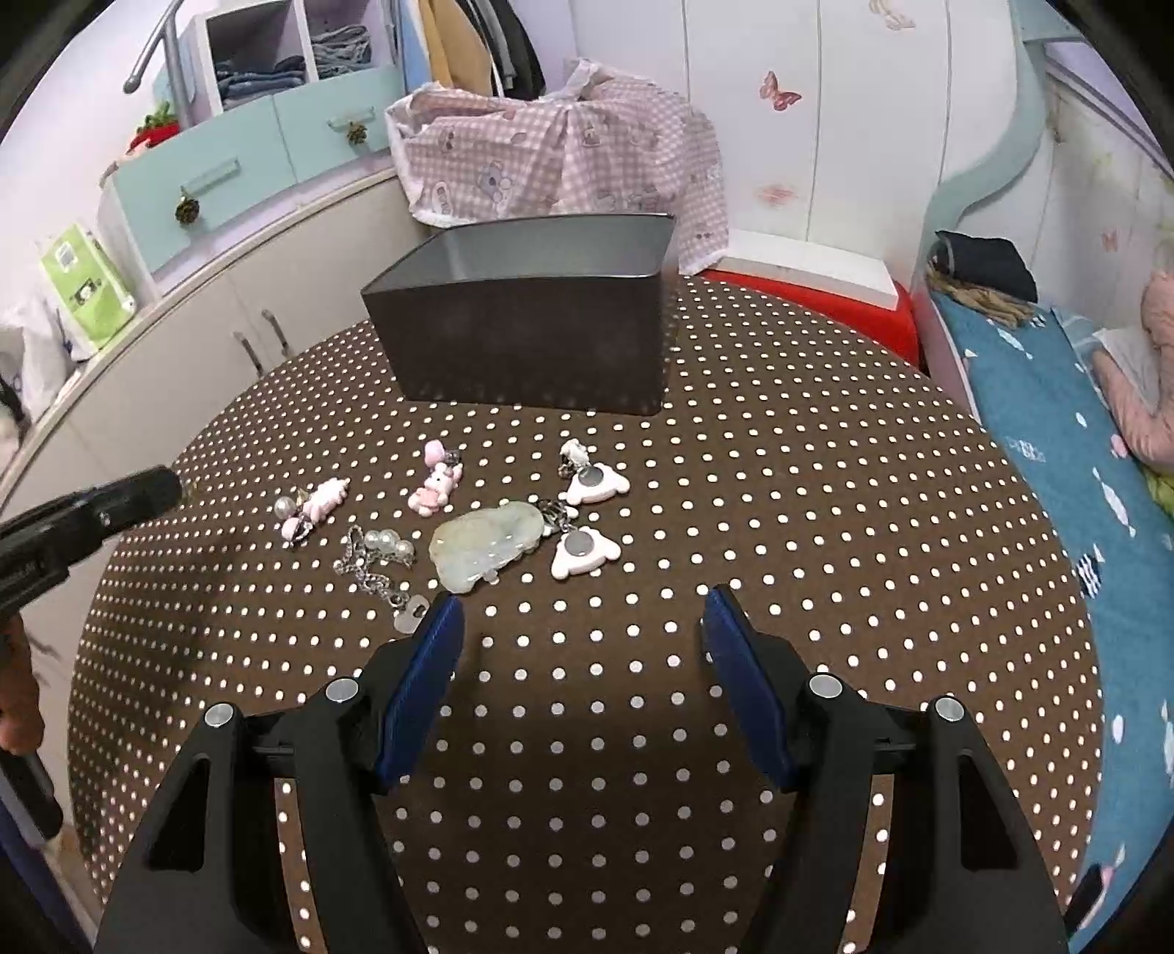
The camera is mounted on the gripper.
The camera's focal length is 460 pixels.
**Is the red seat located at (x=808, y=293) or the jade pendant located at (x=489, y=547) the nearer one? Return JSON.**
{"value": "jade pendant"}

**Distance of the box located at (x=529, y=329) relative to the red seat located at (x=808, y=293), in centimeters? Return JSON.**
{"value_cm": 112.8}

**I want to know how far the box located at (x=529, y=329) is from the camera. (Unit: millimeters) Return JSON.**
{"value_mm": 183}

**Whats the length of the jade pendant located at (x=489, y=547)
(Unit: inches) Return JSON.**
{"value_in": 1.7}

